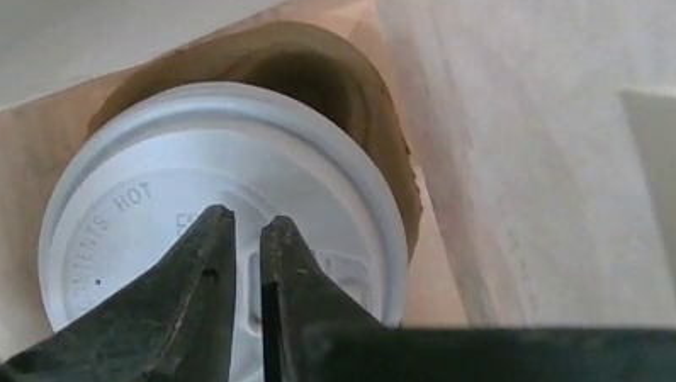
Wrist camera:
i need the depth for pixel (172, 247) 11.9cm.
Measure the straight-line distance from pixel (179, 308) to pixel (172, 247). 2.7cm.
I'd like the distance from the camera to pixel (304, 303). 9.5cm.
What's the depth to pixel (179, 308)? 9.3cm.
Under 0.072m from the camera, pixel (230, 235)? Nope.
